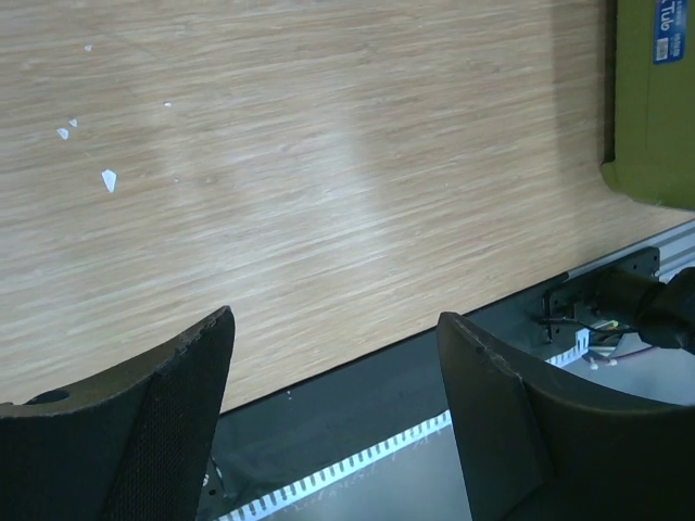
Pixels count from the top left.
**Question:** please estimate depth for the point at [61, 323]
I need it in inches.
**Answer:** 12.8

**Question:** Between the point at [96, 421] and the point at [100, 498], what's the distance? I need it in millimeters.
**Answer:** 14

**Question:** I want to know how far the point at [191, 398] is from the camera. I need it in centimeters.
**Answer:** 10.4

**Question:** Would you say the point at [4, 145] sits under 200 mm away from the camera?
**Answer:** No.

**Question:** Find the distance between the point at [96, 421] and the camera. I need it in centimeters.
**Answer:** 6.4

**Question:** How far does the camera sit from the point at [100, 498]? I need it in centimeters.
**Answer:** 6.7

